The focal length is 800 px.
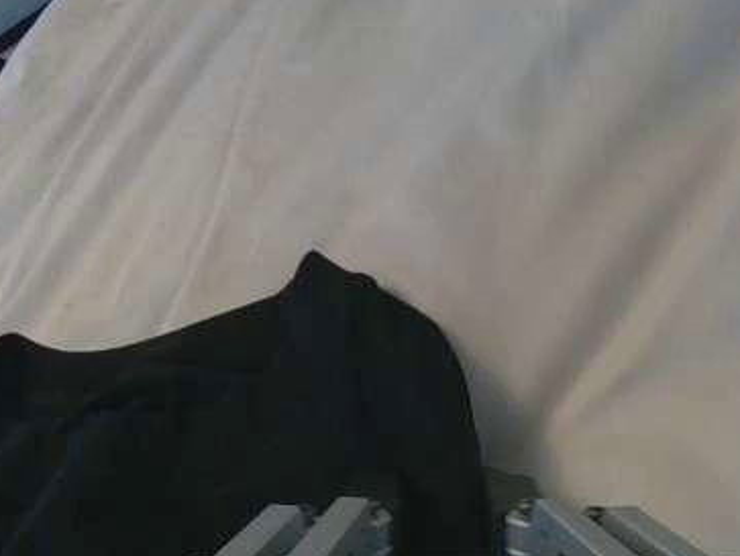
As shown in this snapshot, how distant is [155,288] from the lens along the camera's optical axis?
1.187ft

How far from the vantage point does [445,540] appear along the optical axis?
0.604 feet

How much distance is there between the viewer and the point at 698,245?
0.203 metres

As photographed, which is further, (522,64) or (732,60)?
(522,64)

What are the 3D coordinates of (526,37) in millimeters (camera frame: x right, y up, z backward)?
(59, 90, -300)

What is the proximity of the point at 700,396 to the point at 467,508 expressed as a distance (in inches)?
2.34

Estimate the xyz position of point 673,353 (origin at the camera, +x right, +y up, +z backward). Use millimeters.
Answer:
(73, -18, -189)

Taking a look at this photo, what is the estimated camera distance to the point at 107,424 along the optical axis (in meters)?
0.266

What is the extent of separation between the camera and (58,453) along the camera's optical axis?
0.294m

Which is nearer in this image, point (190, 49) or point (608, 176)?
point (608, 176)

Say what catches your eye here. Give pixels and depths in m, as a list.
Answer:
- black fabric (127, 510): 0.242 m

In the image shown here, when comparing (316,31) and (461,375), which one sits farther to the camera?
(316,31)

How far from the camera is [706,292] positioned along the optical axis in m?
0.193

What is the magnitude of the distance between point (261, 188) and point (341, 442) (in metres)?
0.164

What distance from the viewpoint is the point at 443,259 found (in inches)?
10.03

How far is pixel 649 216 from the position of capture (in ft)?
0.716

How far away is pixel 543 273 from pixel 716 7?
4.23 inches

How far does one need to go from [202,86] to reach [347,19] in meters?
0.109
